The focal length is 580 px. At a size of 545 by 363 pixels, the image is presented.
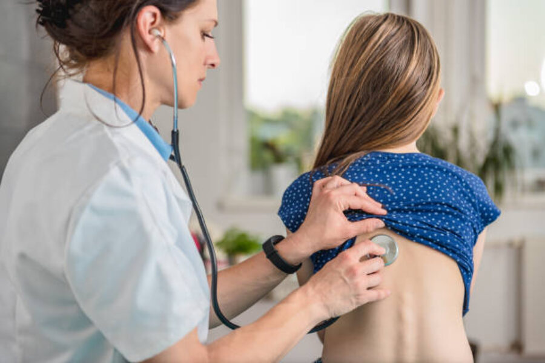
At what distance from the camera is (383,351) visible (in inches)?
43.1

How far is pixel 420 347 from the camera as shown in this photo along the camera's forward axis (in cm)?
109

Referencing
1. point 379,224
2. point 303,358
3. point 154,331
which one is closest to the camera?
point 154,331

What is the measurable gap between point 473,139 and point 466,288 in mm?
2039

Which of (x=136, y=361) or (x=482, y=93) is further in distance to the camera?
(x=482, y=93)

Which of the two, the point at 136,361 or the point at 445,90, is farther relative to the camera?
the point at 445,90

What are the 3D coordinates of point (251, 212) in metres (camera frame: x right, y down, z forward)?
(-0.12, 0.17, 3.29)

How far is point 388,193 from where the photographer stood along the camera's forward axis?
1081mm

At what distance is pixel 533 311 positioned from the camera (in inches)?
121

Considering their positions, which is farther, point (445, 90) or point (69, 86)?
point (445, 90)

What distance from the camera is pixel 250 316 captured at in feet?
7.62

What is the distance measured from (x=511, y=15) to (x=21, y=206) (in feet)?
10.3

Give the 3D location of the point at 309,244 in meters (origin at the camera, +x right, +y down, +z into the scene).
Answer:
(0.06, 0.11, 1.02)

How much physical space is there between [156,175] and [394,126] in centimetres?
55

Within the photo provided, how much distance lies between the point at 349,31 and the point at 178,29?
1.51 feet

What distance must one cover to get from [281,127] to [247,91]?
295 millimetres

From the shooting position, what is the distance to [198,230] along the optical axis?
7.57ft

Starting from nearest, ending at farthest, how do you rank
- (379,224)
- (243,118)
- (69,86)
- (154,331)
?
1. (154,331)
2. (69,86)
3. (379,224)
4. (243,118)

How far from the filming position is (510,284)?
3156 mm

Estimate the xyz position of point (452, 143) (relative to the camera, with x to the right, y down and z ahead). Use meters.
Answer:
(0.89, -0.19, 2.88)

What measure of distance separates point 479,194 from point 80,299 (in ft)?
2.54

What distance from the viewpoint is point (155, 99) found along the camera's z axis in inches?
36.2

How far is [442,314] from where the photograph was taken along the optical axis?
3.58ft
